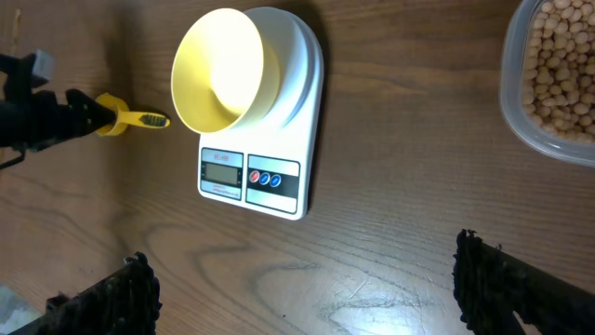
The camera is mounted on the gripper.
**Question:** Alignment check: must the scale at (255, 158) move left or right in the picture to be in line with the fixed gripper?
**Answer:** right

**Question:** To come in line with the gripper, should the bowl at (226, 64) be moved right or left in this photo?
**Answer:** right

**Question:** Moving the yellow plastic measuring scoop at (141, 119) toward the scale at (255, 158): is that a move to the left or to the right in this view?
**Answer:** right

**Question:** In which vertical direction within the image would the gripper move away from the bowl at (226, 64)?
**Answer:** down

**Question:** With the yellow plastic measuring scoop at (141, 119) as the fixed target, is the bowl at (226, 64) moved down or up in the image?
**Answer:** down

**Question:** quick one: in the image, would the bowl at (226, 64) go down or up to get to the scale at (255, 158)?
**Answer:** down

